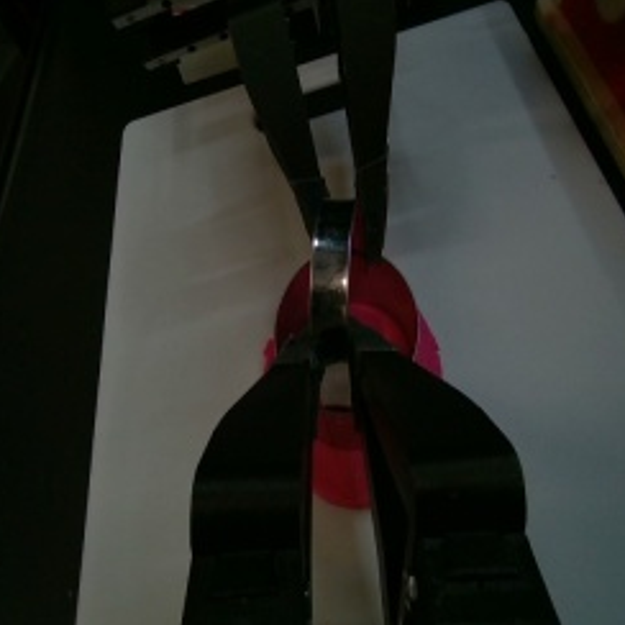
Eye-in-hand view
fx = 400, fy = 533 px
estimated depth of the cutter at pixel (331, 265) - 131 millimetres
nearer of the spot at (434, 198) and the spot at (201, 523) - The spot at (201, 523)
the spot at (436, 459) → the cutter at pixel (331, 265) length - 67 millimetres
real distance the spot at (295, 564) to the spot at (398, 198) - 196 millimetres
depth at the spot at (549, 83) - 252 millimetres
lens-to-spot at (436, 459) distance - 74 millimetres
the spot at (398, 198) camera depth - 239 millimetres
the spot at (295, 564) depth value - 70 millimetres
